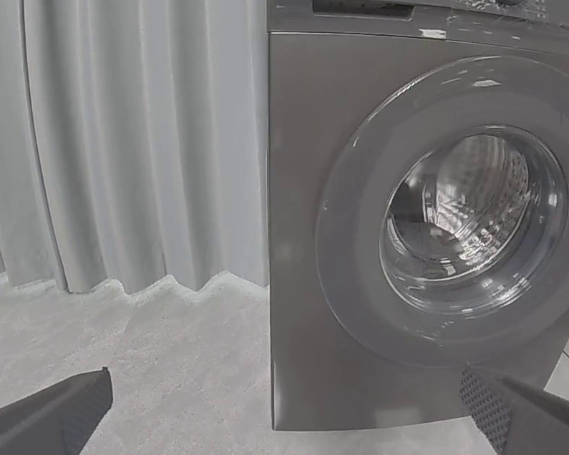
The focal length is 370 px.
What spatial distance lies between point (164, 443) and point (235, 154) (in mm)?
703

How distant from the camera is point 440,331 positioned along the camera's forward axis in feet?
1.93

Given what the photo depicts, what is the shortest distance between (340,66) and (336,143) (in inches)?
3.68

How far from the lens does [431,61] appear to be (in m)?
0.40

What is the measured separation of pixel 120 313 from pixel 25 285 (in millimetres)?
389

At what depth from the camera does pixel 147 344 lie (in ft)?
3.01

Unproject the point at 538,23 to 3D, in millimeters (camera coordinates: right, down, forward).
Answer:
(328, -251, 374)

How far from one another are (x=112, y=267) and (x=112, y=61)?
0.62 m

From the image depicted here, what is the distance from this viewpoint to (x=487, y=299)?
0.57m

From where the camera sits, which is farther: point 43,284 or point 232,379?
point 43,284

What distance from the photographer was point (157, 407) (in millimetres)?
745

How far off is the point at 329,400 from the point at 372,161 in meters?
0.44

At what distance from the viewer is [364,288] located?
0.55 meters

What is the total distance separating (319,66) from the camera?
15.94 inches

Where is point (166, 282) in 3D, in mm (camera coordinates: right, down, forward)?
(-381, 184, 1173)

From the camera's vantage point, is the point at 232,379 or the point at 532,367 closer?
the point at 532,367

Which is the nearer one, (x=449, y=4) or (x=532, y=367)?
(x=449, y=4)

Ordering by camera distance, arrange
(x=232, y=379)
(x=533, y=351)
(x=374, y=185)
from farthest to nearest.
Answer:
(x=232, y=379), (x=533, y=351), (x=374, y=185)

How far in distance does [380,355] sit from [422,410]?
0.20 metres

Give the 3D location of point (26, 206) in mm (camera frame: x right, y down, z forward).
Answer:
(-784, -49, 986)

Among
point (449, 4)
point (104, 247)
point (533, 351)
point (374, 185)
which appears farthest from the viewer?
point (104, 247)

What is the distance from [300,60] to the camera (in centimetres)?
40.1

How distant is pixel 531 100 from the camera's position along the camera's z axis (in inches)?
16.98
